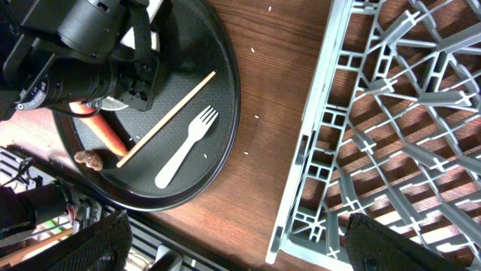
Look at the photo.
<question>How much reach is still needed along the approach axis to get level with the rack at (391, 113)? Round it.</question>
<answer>Around 8 in.</answer>
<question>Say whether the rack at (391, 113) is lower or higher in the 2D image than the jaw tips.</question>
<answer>Higher.</answer>
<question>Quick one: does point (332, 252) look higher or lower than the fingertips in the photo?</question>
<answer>Lower.</answer>
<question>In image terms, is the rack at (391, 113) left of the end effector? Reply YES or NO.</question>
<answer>NO.</answer>
